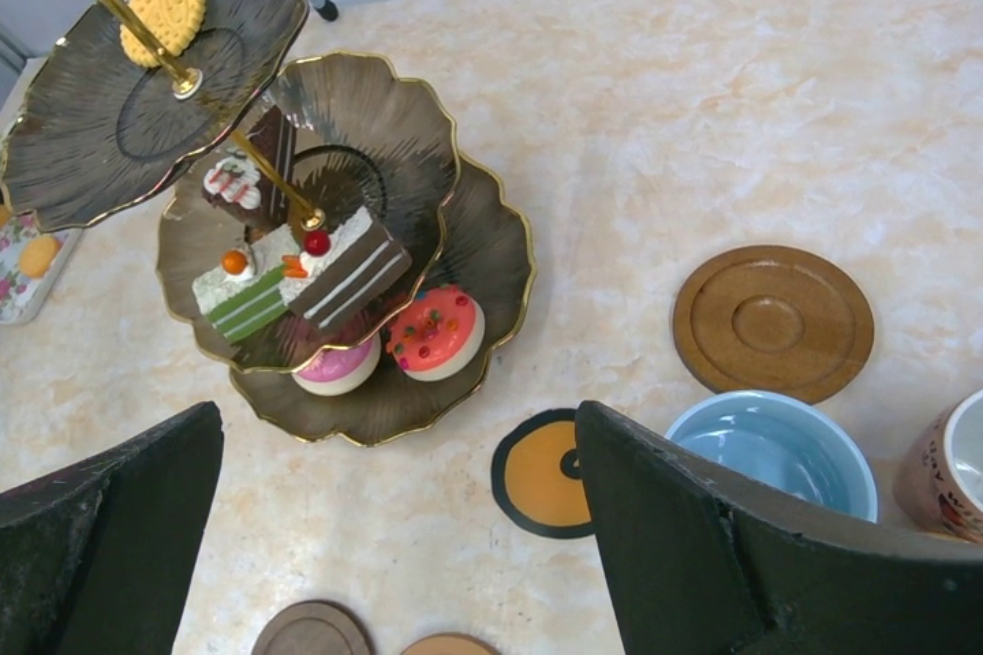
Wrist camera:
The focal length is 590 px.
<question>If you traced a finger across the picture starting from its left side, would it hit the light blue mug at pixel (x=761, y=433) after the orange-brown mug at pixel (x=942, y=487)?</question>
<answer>no</answer>
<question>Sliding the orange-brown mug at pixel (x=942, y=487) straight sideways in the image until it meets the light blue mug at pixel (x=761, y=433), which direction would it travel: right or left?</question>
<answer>left</answer>
